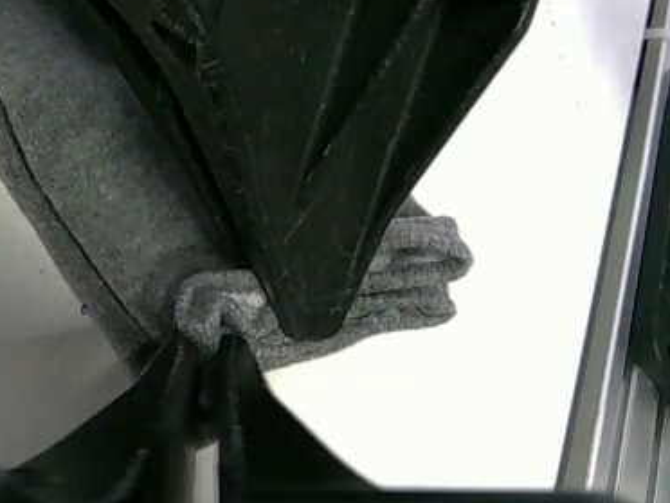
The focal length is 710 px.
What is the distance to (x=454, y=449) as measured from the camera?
0.216 metres

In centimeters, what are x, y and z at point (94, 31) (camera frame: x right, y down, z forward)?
(-5.2, -4.8, 14.8)

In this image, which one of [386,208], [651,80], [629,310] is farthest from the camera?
[651,80]

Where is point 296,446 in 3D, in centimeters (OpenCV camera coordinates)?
(-0.5, 2.4, 8.6)

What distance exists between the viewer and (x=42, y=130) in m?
0.138

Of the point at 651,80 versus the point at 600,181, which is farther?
the point at 651,80

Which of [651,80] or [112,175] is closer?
[112,175]

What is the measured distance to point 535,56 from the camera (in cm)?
31.1

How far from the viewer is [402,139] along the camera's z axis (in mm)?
134

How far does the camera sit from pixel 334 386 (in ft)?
0.611

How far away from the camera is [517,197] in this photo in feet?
0.903

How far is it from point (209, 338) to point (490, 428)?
0.127 meters

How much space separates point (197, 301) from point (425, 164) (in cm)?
5.2

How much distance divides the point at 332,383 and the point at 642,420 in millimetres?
173

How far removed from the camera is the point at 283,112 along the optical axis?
11.4 cm

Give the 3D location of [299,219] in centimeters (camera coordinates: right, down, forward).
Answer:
(-0.7, -0.6, 12.8)

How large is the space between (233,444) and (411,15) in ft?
0.234

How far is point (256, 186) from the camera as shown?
0.118m

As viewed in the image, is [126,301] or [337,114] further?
[126,301]

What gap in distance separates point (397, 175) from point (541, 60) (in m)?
0.203

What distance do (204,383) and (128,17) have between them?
58mm

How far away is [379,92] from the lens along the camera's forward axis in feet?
0.401

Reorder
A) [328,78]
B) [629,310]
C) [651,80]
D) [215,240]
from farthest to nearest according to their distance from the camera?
1. [651,80]
2. [629,310]
3. [215,240]
4. [328,78]
